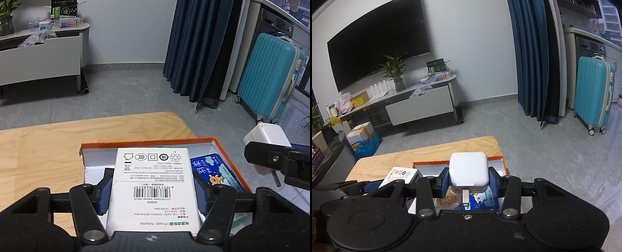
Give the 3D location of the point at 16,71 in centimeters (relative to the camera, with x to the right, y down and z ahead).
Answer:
(-72.6, -29.2, 82.6)

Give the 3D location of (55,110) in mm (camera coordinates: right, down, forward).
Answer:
(-561, -92, 1017)

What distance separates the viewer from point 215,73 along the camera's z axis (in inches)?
46.38

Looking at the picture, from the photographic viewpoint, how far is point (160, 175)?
132 mm

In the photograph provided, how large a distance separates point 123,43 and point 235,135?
1.07 metres

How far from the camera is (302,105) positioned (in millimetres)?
1820

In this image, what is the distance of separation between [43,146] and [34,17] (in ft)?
4.08

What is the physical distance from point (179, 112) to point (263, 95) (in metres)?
0.58

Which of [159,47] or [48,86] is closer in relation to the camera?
[48,86]

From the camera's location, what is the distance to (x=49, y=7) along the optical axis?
1039 mm

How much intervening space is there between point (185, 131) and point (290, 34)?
5.034 feet

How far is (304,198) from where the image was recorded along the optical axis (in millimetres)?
748

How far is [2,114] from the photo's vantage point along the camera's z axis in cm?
90.0

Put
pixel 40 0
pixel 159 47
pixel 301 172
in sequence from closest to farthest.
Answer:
pixel 301 172 → pixel 40 0 → pixel 159 47

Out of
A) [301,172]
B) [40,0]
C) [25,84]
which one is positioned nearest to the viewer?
[301,172]

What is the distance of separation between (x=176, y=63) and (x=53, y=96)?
2.845ft

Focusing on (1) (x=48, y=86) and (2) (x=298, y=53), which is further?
(1) (x=48, y=86)

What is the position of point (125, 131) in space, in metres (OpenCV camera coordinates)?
(-0.055, 0.010, 0.367)

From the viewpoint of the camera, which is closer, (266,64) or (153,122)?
(153,122)

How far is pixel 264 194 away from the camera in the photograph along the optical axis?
0.275 feet

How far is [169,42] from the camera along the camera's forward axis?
144.8cm

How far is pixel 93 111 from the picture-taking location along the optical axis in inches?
41.94

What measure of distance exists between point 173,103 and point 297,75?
2.699 ft
